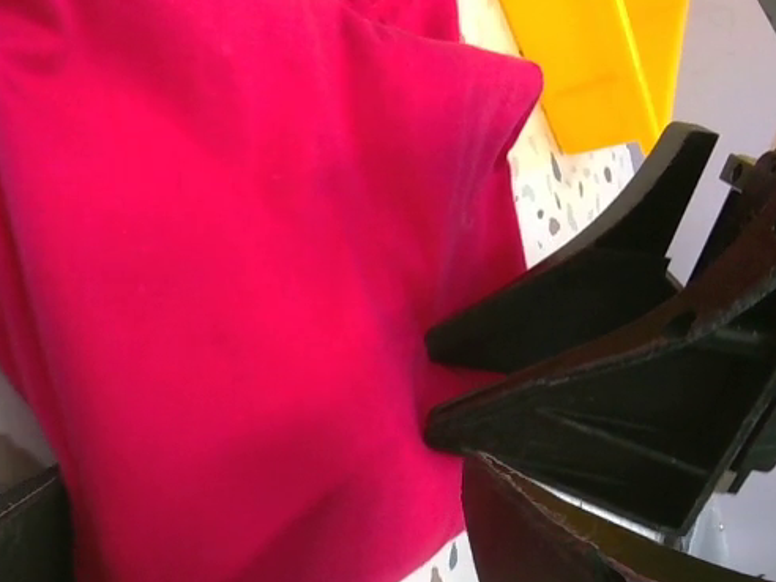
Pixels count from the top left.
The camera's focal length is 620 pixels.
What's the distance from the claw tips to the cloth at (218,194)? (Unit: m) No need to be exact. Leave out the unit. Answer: 0.07
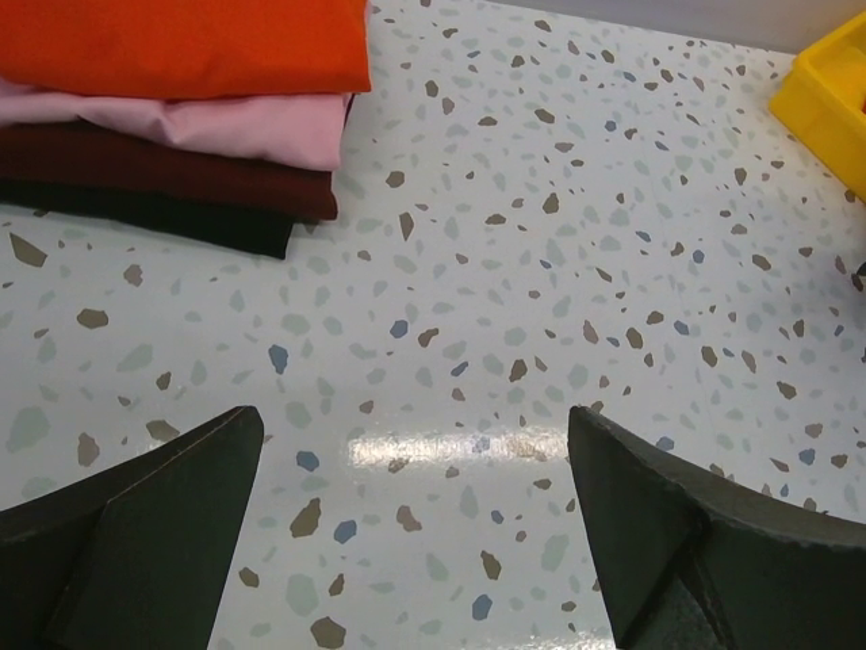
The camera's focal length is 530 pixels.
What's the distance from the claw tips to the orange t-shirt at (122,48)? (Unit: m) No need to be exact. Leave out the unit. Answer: 0.31
